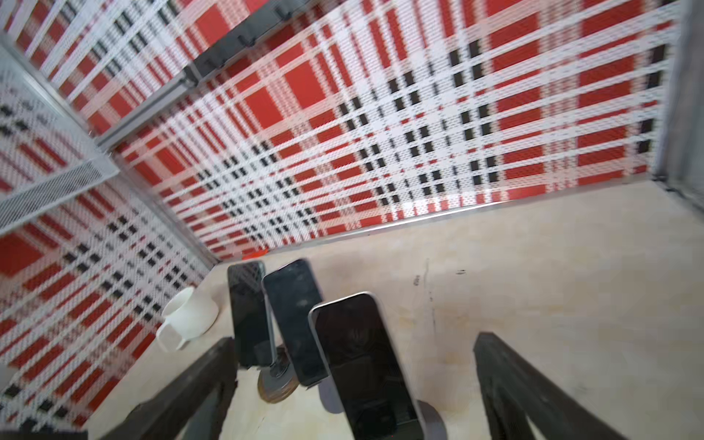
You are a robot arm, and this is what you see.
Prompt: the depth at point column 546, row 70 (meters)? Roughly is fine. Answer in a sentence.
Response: Relative to the camera, point column 546, row 70 sits at a depth of 0.40 m.

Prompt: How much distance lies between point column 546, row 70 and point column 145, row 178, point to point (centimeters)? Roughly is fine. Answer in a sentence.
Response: The distance from point column 546, row 70 to point column 145, row 178 is 103 cm.

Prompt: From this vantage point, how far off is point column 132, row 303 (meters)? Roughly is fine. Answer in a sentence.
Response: From the viewpoint of this photo, point column 132, row 303 is 0.71 m away.

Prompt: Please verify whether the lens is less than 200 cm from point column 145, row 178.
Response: Yes.

